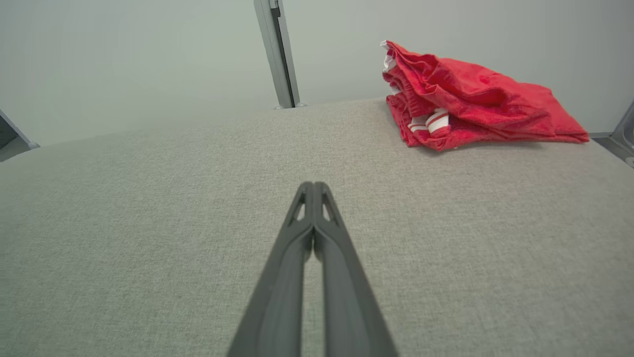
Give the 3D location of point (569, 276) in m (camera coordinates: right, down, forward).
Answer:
(0.177, 0.071, 0.159)

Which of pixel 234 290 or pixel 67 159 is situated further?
pixel 67 159

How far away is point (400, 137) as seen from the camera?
304mm

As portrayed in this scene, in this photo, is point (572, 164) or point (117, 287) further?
point (572, 164)

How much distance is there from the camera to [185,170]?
0.307m

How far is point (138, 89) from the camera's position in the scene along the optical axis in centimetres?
71.5

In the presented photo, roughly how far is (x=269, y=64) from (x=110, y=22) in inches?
16.37

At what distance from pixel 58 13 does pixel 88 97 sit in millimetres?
239

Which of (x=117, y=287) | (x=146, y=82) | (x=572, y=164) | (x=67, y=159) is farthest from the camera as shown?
(x=146, y=82)

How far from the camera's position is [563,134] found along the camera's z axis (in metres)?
0.266

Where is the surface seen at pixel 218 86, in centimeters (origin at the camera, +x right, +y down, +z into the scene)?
(-27.6, -25.3, 69.6)

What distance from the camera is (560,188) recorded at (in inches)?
8.50

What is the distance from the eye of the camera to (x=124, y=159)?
0.358 m

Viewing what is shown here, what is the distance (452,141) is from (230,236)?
245 mm

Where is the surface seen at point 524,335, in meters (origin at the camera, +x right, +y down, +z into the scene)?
(0.127, 0.098, 0.139)

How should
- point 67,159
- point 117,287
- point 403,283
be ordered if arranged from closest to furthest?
point 403,283 < point 117,287 < point 67,159

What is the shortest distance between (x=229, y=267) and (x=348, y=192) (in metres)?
0.125

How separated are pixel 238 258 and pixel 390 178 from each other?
0.162m

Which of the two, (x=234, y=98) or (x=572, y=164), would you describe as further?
(x=234, y=98)

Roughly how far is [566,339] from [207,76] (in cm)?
80.0

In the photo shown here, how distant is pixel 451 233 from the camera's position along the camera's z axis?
0.642 feet

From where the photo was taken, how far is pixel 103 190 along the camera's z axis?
0.988 ft

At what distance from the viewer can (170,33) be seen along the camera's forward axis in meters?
0.614
